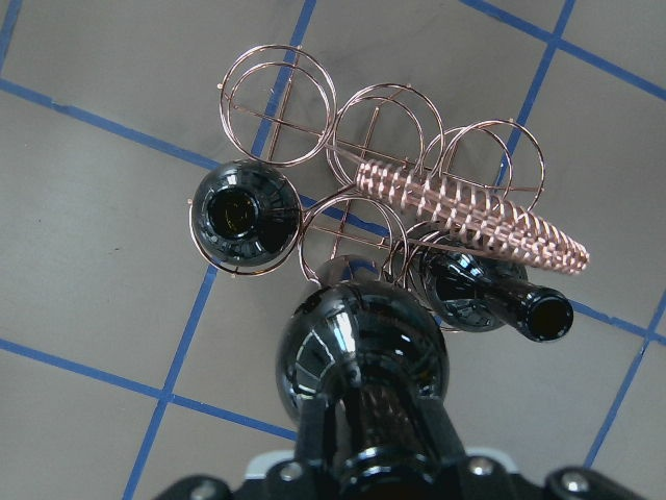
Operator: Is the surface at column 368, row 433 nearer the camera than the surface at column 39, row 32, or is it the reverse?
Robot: The surface at column 368, row 433 is nearer the lens.
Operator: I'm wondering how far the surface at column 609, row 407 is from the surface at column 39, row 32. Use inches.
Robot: 27.7 in or so.
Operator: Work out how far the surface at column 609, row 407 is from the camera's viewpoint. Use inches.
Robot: 21.6 in from the camera.
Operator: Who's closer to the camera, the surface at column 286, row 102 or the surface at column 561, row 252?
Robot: The surface at column 561, row 252 is closer to the camera.
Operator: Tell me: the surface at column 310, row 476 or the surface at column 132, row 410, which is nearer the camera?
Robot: That would be the surface at column 310, row 476.
